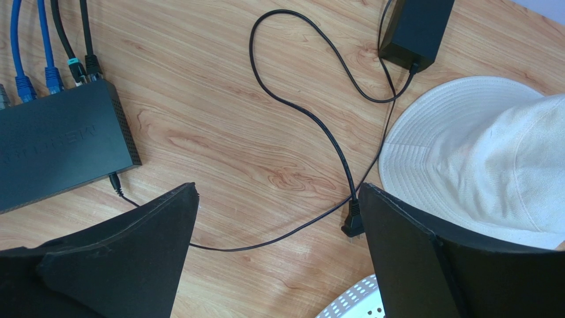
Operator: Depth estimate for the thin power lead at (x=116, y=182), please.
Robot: about 30.8 centimetres
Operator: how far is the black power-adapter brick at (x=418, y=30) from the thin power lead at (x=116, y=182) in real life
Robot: about 37.9 centimetres
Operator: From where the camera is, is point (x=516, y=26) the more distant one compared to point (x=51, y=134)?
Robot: yes
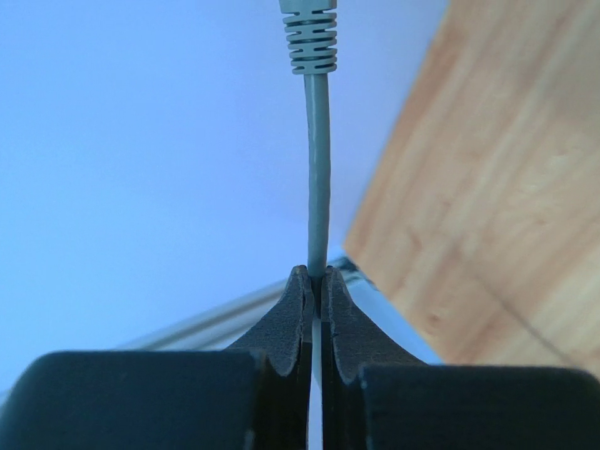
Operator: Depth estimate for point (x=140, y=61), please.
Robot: about 29.1 centimetres
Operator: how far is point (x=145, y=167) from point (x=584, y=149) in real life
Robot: about 34.1 centimetres
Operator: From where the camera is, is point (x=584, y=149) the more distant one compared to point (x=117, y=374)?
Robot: yes
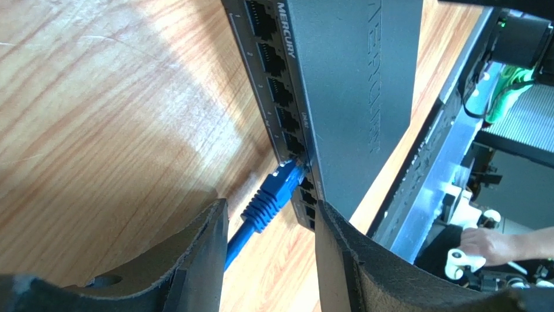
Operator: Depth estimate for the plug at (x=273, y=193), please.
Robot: about 15.1 centimetres
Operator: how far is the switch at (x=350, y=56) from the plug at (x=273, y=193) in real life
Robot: about 6.1 centimetres
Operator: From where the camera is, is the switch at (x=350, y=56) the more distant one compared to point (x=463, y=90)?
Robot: no
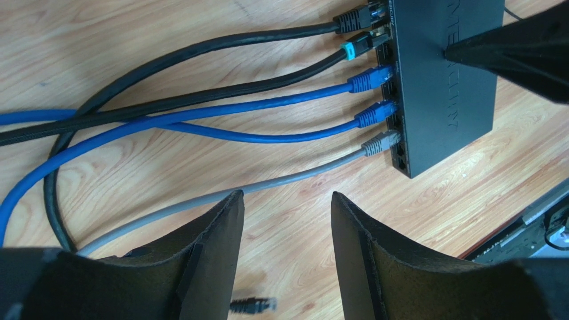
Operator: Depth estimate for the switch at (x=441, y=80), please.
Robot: about 22.4 centimetres
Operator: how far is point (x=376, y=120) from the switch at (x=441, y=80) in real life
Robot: about 5.9 centimetres
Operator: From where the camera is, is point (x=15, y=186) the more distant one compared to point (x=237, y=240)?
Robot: yes
